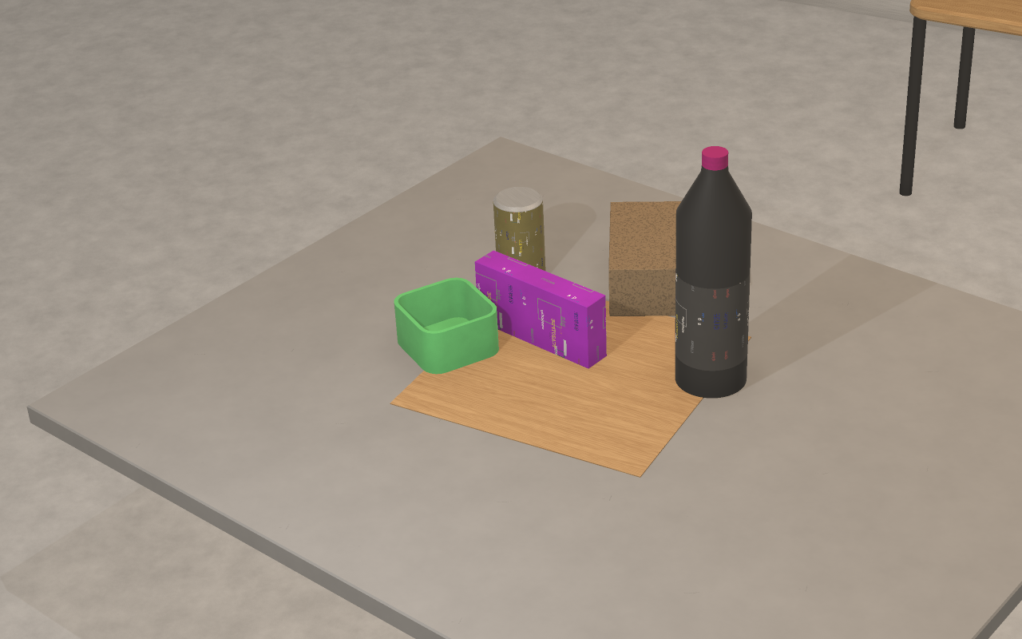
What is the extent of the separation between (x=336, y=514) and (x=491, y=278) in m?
0.422

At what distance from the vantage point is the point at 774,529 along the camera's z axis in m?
1.950

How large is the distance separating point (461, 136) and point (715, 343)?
7.790 ft

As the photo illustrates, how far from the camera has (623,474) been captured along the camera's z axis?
2046 mm

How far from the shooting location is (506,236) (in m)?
2.362

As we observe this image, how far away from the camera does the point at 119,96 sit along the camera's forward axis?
4706mm

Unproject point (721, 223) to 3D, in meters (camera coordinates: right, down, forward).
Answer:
(0.241, -0.110, 2.040)

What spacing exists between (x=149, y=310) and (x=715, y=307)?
77.18 inches

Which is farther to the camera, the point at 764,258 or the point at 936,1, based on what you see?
the point at 936,1

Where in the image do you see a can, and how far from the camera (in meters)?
[520, 225], 2.349 meters

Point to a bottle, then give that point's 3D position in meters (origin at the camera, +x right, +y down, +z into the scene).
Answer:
[712,282], at (0.235, -0.043, 2.077)

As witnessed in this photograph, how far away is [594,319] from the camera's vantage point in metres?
2.201

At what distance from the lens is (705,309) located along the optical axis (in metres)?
2.098

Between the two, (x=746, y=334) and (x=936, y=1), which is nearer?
(x=746, y=334)

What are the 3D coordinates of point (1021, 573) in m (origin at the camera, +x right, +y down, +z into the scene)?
(0.536, 0.266, 1.871)

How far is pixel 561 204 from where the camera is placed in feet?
8.531

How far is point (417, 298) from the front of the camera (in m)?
2.297

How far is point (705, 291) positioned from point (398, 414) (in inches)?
15.81

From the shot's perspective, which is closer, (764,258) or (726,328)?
(726,328)
